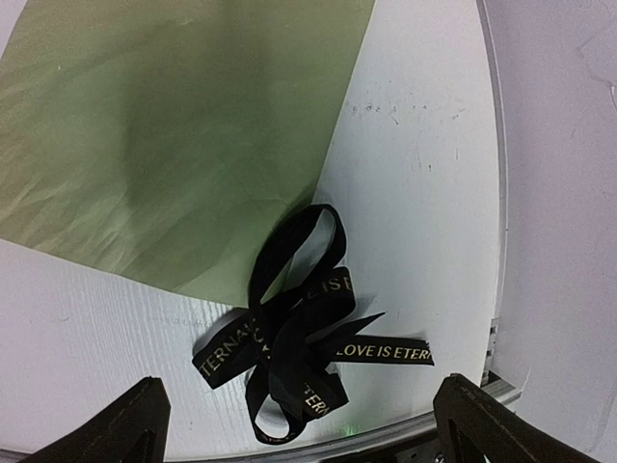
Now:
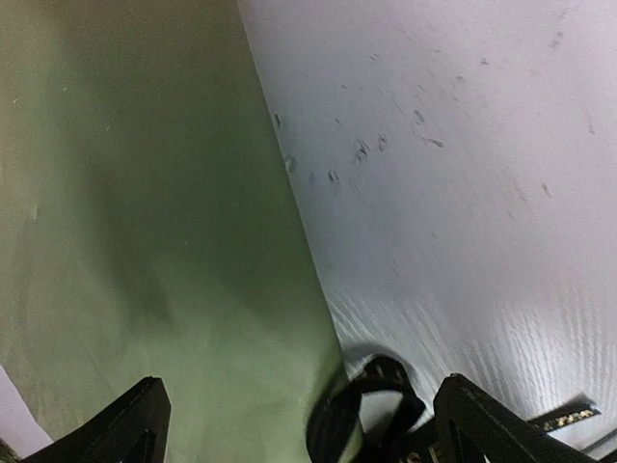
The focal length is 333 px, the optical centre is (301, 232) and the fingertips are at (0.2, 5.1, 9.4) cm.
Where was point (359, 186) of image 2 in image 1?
[361, 118]
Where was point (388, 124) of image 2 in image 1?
[383, 104]
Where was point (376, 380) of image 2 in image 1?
[330, 207]
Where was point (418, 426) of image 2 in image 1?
[340, 266]
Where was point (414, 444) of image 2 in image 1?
[336, 273]
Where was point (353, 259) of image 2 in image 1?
[344, 145]
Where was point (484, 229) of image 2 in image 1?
[399, 166]
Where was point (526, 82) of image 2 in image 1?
[437, 123]
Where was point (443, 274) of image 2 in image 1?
[376, 176]
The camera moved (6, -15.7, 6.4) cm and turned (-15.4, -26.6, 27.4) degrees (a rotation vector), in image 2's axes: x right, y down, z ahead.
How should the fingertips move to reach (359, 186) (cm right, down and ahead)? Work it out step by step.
Match in image 1: (361, 118)
Lens distortion: small
Corrected for the turn = (361, 118) rotated by (15.4, 26.6, -27.4) degrees = (455, -95)
Shift in y = -95 - 186 = -281 px
Pixels from centre = -95 - 232 = -327 px
Depth = (focal length * move down - pixels from centre * move ahead) / shift = (333 * (-15.7) - (-327) * 6.4) / (-281) = (-5228.1 - (-2092.8)) / (-281) = -3135.3 / (-281) = 11.2 cm
Right of the camera = (x - centre x) * depth / focal length = (359 - 301) * 11.2 / 333 = 2.0 cm
Down from the camera = (y - centre y) * depth / focal length = (186 - 232) * 11.2 / 333 = -1.5 cm
Offset = (right, down, depth) - fingertips = (2.0, -1.5, 11.2) - (0.2, 5.1, 9.4) = (1.8, -6.6, 1.8) cm
Between the fingers? no
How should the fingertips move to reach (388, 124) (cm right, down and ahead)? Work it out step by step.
Match in image 1: (383, 104)
Lens distortion: too large to triangulate
Depth ≈ 9.6 cm
Right of the camera ≈ 2.7 cm
Down from the camera ≈ -3.3 cm
Offset = (right, down, depth) - fingertips = (2.7, -3.3, 9.6) - (0.2, 5.1, 9.4) = (2.5, -8.4, 0.2) cm
Between the fingers? no
